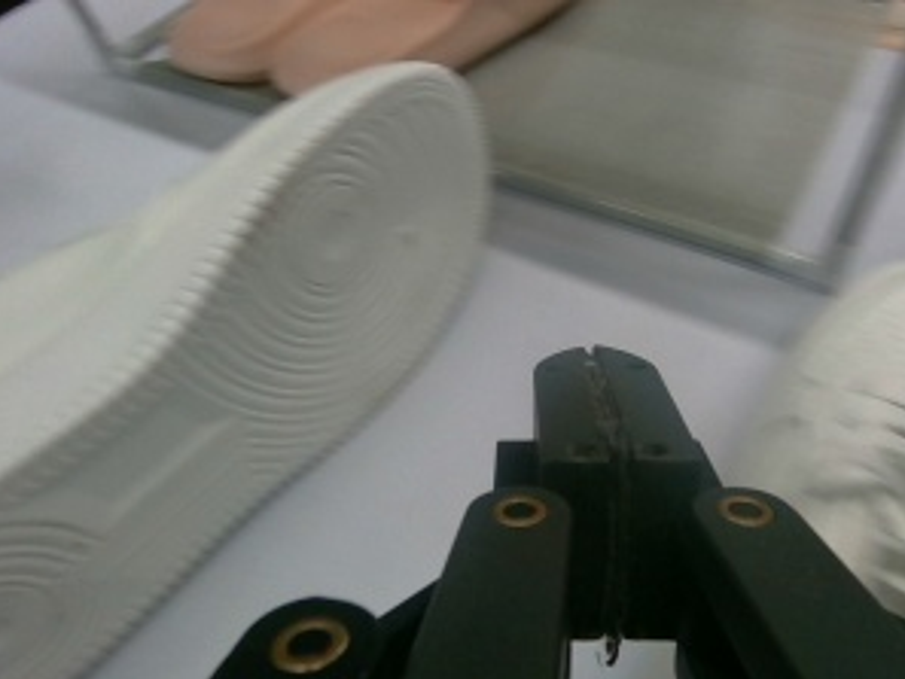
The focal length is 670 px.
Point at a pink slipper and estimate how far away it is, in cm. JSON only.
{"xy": [354, 38], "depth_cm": 38.2}
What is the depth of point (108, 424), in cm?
18.5
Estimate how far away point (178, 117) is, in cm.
41.2
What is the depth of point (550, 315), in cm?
29.5
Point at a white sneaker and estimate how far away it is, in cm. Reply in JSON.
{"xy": [150, 372], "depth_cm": 18.8}
